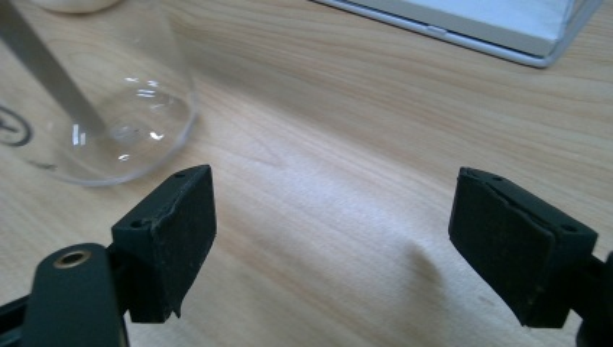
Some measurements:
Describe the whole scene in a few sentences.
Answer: A gripper with two open dark fingers is above a light wood-patterned surface. A clear, rounded container with a grey strip showing in it is at the upper left, and part of a pale, flat object with a rim is at the top right. Nothing is between the fingers.
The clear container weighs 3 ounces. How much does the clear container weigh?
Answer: 3 ounces
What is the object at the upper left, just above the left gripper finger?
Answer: It is a clear, rounded container, like a cup or jar.
Could you tell me how far apart the spot at x=256, y=155 and the jar at x=93, y=109 really are? Measure in cm. Number only.
Answer: 7.1
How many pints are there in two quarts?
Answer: Four pints
Please determine whether the jar at x=93, y=109 is closer to the camera than the spot at x=39, y=281.
Answer: no
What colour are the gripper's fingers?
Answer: The fingers are black.
